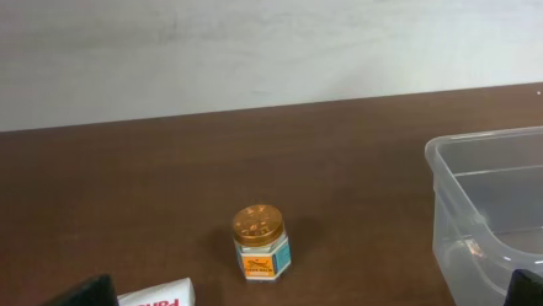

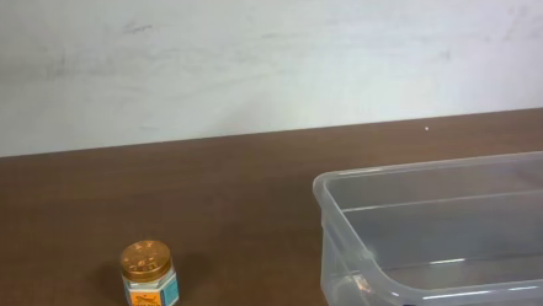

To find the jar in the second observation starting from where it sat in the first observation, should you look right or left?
left
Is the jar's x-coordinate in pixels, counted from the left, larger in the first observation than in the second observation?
yes
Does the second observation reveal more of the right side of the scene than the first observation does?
yes
